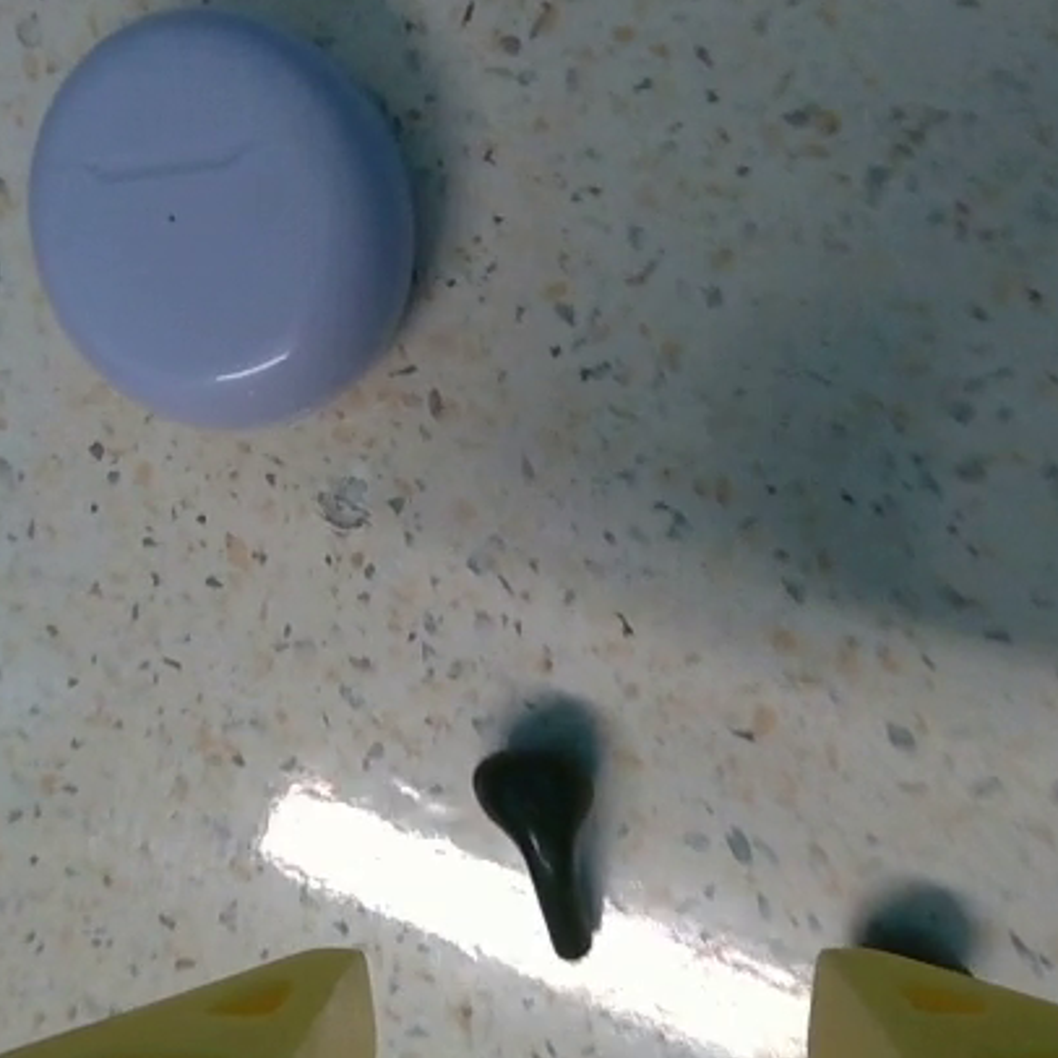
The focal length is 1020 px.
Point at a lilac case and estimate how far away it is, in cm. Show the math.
Position in the image: (222, 212)
Edge pixels: (29, 217), (415, 217)
Apparent span = 415 - 29 = 386 px
Physical span: about 4.8 cm
Distance from the camera = focal length * physical span / apparent span = 1020 * 4.8 / 386 = 12.7 cm
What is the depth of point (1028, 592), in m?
0.126
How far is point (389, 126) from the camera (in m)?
0.131
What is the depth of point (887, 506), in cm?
12.7
